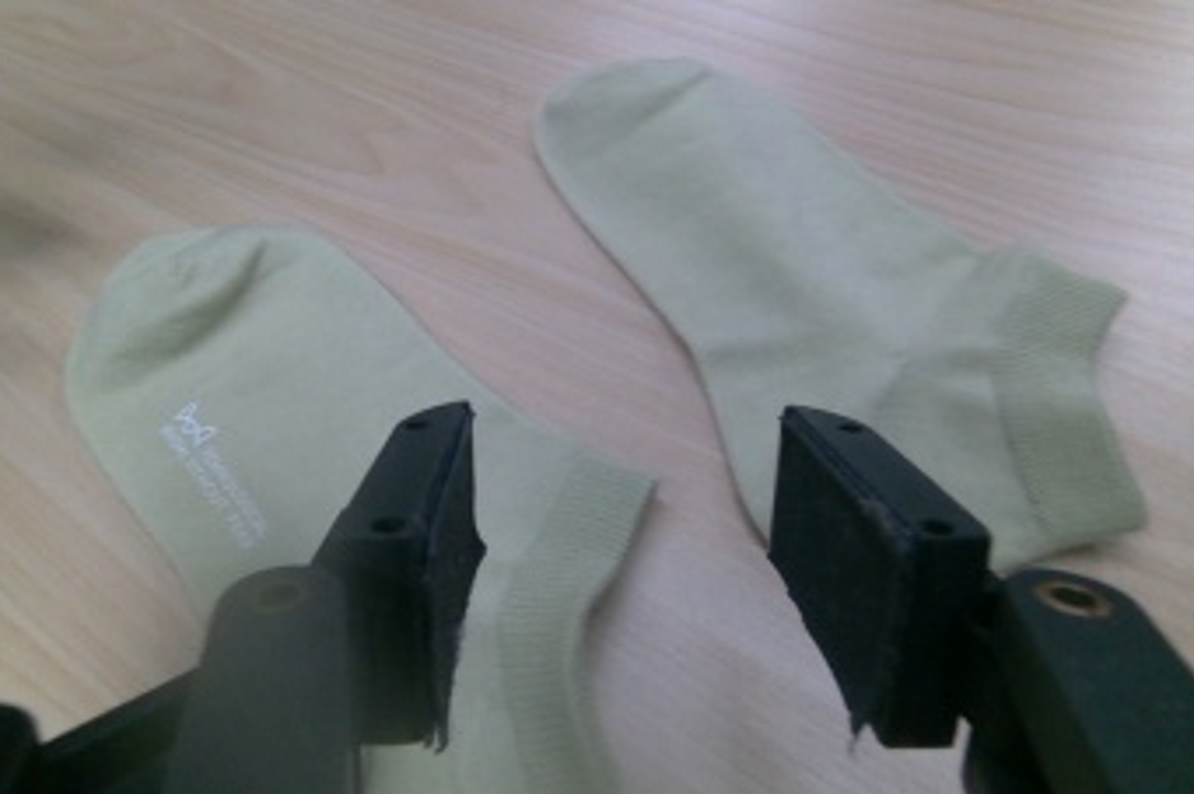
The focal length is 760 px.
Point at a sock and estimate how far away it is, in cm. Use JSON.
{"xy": [835, 306], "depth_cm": 18.2}
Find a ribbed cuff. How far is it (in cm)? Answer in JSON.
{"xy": [1062, 306], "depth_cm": 17.4}
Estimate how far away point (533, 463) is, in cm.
16.9
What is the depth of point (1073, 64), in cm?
23.2
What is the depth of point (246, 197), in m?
0.237
